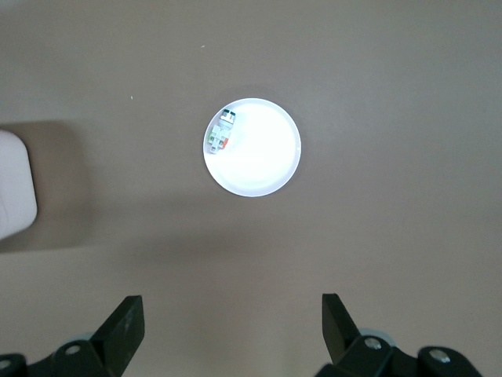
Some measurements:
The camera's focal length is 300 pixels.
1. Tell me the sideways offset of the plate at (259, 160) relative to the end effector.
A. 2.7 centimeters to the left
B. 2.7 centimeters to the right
B. 2.7 centimeters to the right
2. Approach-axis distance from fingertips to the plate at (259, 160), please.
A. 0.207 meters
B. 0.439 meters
B. 0.439 meters
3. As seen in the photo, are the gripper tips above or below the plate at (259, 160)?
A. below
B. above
A. below
